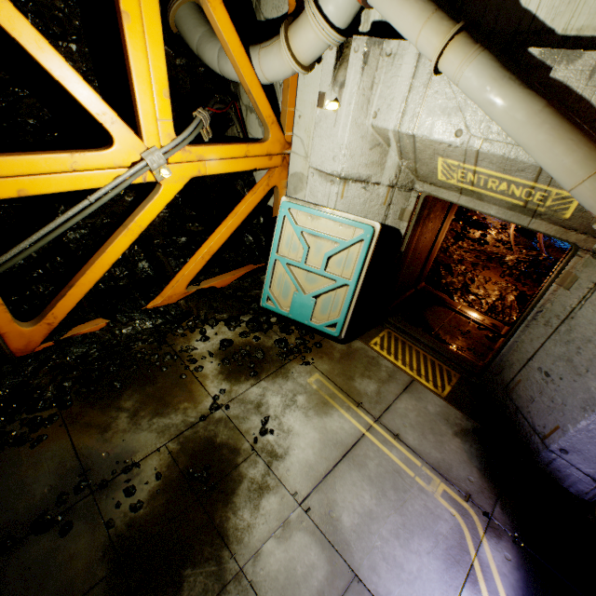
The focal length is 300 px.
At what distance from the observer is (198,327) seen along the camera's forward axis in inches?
198

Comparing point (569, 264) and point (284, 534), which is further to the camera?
point (569, 264)

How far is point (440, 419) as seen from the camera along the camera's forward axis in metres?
4.20

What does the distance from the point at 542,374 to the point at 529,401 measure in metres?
0.43

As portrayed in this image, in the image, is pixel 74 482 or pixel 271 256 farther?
pixel 271 256

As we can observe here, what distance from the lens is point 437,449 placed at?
384 cm

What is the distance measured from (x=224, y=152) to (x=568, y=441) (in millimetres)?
5824

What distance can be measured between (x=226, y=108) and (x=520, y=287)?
24.4 ft

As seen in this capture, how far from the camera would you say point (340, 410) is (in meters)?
4.12

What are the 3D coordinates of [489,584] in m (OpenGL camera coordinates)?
(1.82, -2.72, -2.83)

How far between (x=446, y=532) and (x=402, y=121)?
15.2ft

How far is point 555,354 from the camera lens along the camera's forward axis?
3.56m

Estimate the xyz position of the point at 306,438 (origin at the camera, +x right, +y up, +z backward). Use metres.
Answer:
(0.11, -1.76, -3.75)

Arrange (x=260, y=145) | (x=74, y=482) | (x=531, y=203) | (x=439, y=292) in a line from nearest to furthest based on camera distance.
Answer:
(x=74, y=482), (x=531, y=203), (x=260, y=145), (x=439, y=292)

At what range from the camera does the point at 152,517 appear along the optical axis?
2932 mm

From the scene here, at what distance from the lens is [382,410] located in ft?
13.8

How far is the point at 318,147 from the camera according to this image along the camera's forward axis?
4.45 meters

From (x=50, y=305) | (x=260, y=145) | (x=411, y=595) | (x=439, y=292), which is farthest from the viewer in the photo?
(x=439, y=292)

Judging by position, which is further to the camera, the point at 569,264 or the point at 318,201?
the point at 318,201

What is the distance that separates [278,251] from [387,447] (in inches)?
129

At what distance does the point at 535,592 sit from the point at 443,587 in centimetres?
90

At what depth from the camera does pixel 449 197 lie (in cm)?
403

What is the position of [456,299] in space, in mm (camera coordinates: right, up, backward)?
(3426, -30, -6430)
